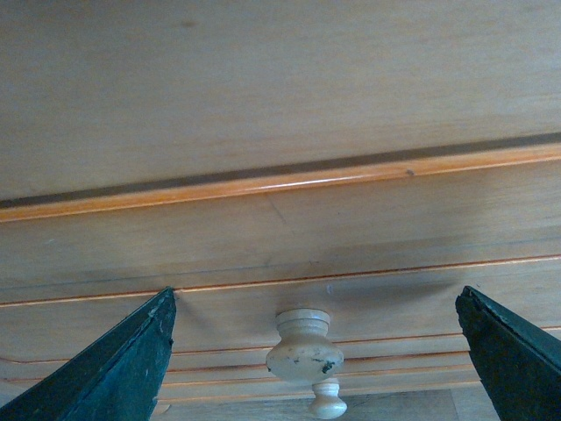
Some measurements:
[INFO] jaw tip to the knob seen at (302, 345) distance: 1.7 cm
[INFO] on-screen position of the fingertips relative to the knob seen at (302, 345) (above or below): above
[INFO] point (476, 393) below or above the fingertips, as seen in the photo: below
